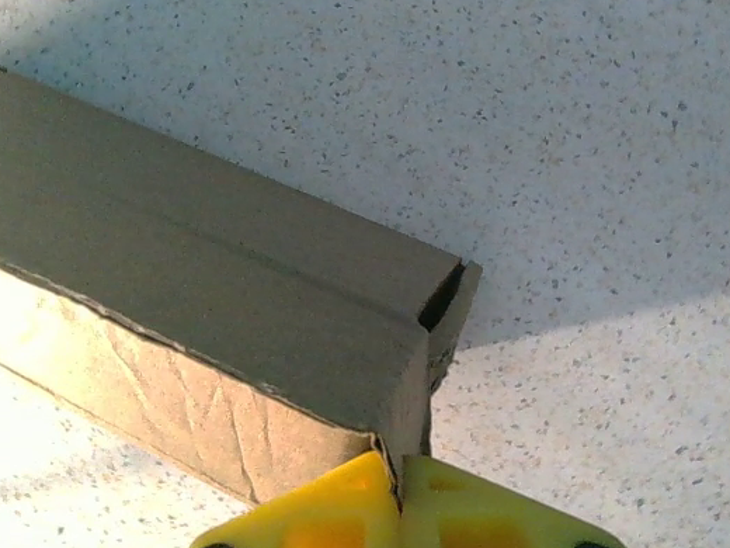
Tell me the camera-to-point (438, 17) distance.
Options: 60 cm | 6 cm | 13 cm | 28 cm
28 cm
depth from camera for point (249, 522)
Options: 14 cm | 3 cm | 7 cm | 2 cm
7 cm
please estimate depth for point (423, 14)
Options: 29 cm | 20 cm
29 cm
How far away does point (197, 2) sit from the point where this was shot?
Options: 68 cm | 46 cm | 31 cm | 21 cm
31 cm
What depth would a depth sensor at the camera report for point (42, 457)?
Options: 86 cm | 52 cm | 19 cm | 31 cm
31 cm
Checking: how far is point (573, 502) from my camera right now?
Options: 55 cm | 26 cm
26 cm
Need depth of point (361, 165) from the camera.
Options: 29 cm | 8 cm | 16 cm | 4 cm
29 cm
